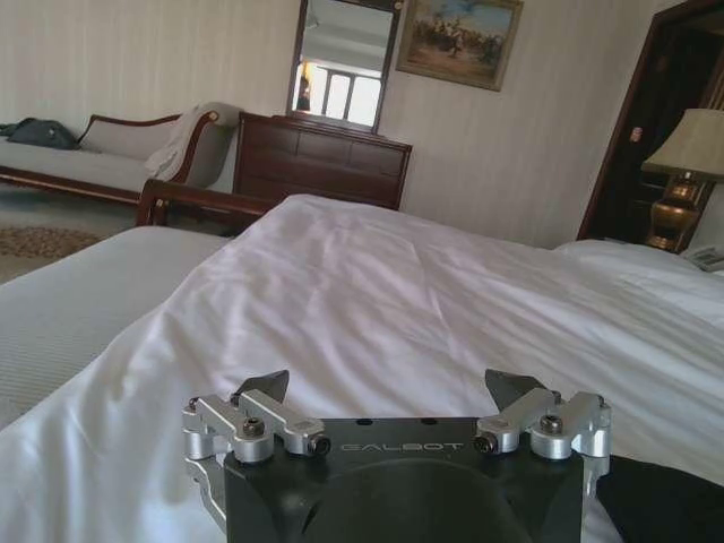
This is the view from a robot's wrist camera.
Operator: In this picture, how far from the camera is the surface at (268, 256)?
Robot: 87.6 cm
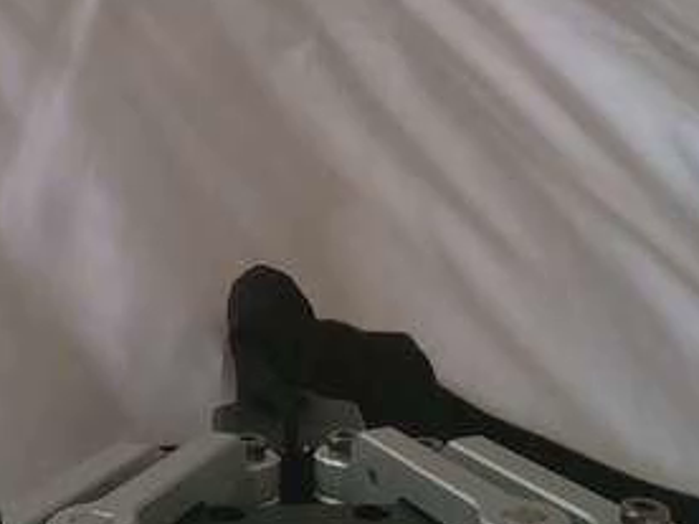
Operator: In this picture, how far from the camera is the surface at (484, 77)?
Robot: 46.4 cm
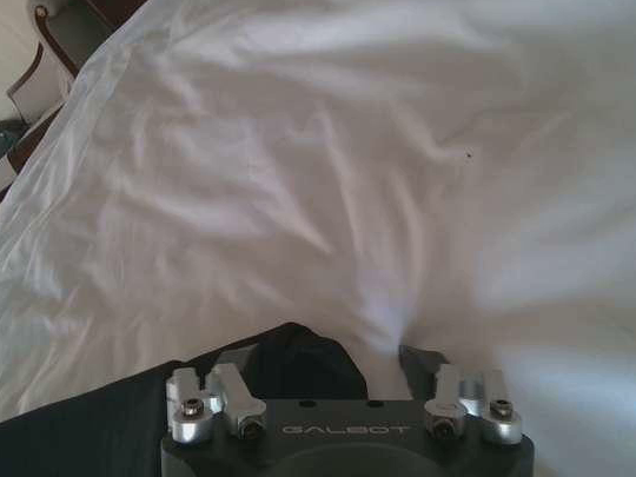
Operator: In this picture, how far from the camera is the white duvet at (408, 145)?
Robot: 27.5 cm
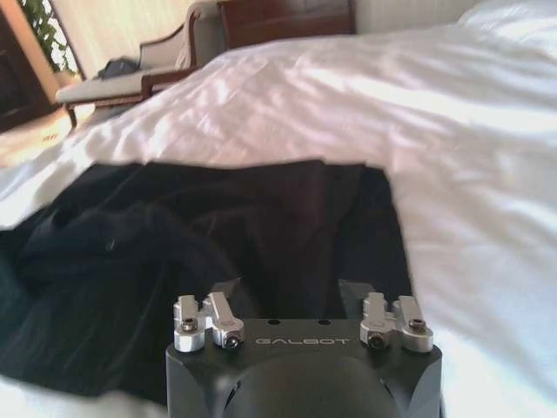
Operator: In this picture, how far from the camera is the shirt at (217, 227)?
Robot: 34.6 cm
